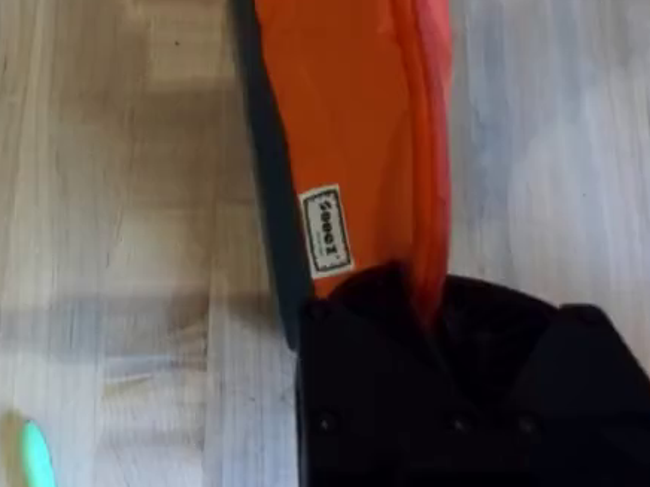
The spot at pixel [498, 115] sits 0.31 m from the camera.
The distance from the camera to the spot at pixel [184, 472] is 0.24 m.
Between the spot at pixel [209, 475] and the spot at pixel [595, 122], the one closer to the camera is the spot at pixel [209, 475].
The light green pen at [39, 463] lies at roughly 0.22 m from the camera.
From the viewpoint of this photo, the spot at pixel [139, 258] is 0.25 m away.
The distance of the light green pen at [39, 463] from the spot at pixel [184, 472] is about 0.06 m.
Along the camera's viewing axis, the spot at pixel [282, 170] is 0.27 m out.
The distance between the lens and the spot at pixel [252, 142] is 0.27 m.
